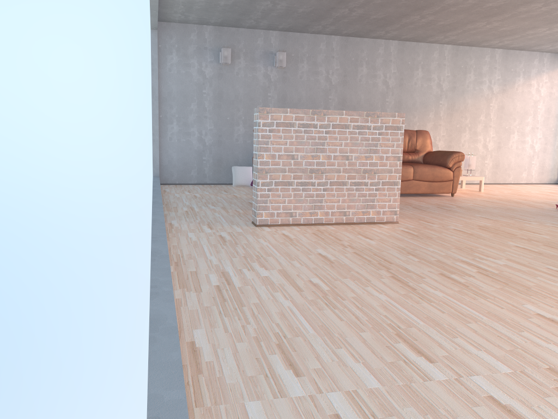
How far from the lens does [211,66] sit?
24.9ft

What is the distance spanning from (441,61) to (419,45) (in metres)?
0.52

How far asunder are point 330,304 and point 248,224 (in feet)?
7.13

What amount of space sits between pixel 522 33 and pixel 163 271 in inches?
289

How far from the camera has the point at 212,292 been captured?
8.32 ft

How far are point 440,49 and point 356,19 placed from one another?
2.37 m

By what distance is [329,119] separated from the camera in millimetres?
4380

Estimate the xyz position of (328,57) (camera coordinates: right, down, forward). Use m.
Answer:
(0.82, -2.52, 8.02)

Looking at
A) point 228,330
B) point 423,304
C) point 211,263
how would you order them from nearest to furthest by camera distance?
point 228,330 → point 423,304 → point 211,263

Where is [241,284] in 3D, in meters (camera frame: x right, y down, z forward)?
(-0.21, 0.42, 2.68)

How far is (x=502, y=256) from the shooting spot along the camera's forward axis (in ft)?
11.4

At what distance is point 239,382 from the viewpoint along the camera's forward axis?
1.62m

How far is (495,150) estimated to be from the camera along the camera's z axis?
9.09 metres

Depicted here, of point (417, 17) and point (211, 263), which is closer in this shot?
point (211, 263)

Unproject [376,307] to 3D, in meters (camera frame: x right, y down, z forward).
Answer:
(0.48, 0.48, 2.37)

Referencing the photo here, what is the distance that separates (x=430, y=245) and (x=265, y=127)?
5.60 ft

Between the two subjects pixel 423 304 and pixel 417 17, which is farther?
pixel 417 17

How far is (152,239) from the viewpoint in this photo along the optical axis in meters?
3.12

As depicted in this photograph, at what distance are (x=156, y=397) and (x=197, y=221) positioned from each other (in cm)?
337

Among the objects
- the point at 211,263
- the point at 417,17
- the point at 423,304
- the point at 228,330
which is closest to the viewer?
the point at 228,330

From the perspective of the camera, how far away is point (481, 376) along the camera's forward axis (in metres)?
1.70

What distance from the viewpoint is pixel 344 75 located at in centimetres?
813

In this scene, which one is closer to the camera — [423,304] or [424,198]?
[423,304]
